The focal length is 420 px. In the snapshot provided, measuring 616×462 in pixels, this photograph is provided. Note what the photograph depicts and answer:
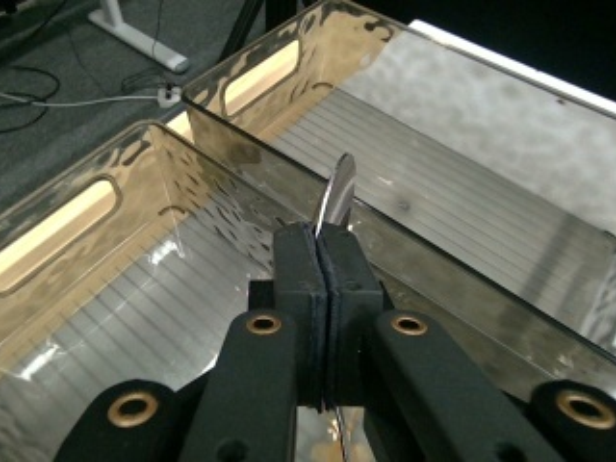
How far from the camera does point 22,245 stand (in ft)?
0.65

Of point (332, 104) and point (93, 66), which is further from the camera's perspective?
point (93, 66)

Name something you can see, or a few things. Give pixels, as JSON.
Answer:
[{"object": "thin metal utensil", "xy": [339, 191]}]

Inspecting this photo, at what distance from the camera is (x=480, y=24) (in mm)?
420

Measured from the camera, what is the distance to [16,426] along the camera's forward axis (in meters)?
0.20

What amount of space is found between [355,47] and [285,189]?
162 mm

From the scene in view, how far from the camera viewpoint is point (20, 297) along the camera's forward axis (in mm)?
212

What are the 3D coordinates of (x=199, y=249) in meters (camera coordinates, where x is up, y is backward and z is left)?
(-0.012, -0.264, 0.070)

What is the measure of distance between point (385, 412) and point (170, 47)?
65.10 inches

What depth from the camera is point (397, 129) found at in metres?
0.34

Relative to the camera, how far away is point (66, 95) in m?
1.30

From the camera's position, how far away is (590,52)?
391 millimetres

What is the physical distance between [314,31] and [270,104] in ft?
0.21

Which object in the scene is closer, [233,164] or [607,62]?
[233,164]

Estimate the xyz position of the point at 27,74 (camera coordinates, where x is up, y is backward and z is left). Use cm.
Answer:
(53.5, -133.9, 95.3)

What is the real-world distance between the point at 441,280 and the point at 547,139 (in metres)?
0.15

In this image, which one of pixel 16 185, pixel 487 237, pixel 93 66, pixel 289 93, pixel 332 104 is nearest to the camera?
pixel 487 237

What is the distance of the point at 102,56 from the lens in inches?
55.69
